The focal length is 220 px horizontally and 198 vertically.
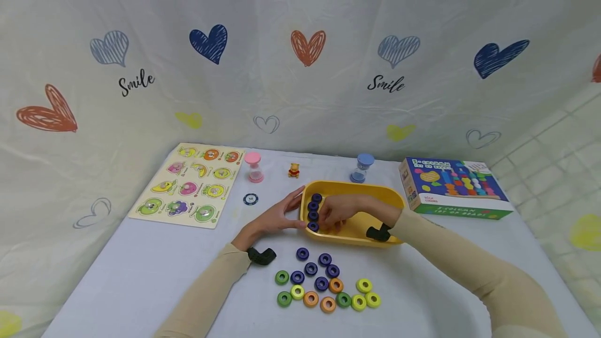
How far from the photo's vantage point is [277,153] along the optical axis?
721mm

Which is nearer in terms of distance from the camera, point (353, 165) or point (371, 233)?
point (371, 233)

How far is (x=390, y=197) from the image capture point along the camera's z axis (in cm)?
56.1

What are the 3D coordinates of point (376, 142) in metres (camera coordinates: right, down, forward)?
(0.259, -0.093, 0.691)

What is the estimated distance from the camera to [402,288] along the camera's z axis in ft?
1.490

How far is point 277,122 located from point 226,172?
22.1 cm

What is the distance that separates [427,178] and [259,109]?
19.61 inches

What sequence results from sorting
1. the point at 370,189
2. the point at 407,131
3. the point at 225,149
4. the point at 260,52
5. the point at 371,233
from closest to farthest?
the point at 371,233, the point at 260,52, the point at 370,189, the point at 407,131, the point at 225,149

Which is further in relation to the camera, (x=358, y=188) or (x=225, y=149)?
(x=225, y=149)

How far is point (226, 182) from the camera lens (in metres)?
0.627

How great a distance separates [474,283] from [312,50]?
53.9 cm

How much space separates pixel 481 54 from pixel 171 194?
80.9cm

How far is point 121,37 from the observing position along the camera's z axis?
1.433ft

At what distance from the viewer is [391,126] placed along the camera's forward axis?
0.635 meters

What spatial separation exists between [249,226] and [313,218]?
0.515 ft

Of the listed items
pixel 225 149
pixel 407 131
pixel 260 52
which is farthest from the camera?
pixel 225 149

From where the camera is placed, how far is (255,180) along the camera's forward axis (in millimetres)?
630

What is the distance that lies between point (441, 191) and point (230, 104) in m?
0.610

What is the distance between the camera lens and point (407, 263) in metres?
0.476

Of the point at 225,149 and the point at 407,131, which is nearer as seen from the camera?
the point at 407,131

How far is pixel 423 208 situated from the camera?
1.795 ft

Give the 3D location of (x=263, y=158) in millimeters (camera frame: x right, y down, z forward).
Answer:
(-95, -36, 702)

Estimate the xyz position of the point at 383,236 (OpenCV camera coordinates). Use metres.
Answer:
(0.174, 0.146, 0.426)
